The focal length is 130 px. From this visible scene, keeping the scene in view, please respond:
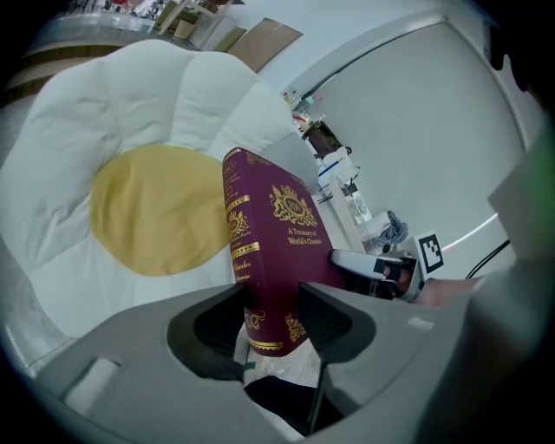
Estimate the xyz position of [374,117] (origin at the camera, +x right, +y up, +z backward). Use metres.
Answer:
(0.774, 0.823, -0.742)

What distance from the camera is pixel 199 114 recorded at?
30.7 centimetres

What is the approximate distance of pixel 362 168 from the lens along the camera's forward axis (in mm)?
933

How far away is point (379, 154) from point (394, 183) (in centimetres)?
25.5

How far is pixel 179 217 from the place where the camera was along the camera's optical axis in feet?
0.77

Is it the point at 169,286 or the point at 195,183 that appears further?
the point at 195,183

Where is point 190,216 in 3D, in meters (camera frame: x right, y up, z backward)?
(-0.187, 0.008, -0.251)

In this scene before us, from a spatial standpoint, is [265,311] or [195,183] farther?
[195,183]

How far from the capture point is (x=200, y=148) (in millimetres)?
369

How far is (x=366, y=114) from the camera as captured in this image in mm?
765

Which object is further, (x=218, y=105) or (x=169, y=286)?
(x=218, y=105)

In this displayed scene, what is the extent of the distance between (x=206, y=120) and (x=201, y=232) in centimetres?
36.1

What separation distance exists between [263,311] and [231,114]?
21.02 inches

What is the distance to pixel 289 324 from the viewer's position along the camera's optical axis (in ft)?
0.34

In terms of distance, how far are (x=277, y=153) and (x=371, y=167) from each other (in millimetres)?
899

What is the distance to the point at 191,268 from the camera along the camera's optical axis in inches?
8.77

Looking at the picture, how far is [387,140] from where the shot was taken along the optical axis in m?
0.75

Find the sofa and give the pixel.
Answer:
[148,209]
